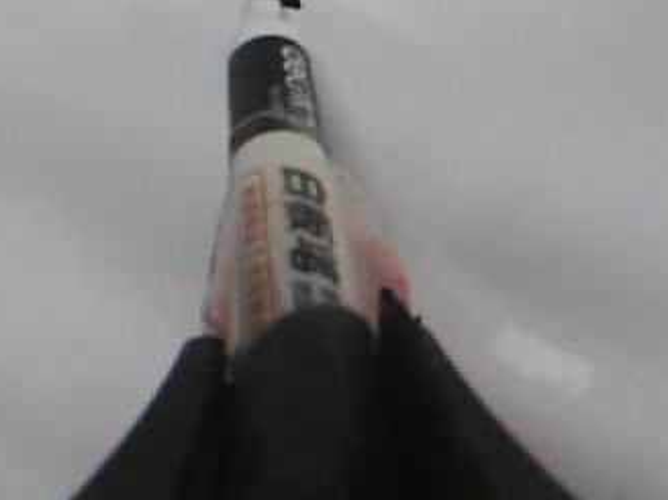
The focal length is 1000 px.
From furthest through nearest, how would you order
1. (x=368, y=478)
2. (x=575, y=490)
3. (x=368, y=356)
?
1. (x=575, y=490)
2. (x=368, y=356)
3. (x=368, y=478)

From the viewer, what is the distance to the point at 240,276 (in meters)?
0.122

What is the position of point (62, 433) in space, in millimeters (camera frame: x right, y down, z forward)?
(-71, 48, 268)

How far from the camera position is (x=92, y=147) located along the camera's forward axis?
0.818 feet

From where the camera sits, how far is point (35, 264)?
0.868 ft

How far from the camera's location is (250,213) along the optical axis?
13.3cm

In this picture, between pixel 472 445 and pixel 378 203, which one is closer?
pixel 472 445

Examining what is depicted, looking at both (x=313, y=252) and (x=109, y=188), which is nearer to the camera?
(x=313, y=252)

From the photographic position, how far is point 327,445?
9.3 cm

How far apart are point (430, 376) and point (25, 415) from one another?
0.200 metres

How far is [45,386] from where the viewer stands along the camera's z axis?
0.269 meters

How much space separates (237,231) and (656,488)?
0.129m

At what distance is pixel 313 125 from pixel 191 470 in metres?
0.100

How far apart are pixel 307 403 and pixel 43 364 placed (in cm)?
18.5

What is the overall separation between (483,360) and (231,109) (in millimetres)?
85

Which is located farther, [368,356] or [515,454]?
[368,356]

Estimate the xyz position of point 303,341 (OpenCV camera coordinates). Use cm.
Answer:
(-0.3, 1.0, 10.7)

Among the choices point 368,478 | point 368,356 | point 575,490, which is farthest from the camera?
point 575,490

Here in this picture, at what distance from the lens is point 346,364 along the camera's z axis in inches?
4.11

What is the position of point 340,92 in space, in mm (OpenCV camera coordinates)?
(1, -35, 220)

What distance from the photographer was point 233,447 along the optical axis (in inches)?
3.69

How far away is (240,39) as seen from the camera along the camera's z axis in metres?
0.208
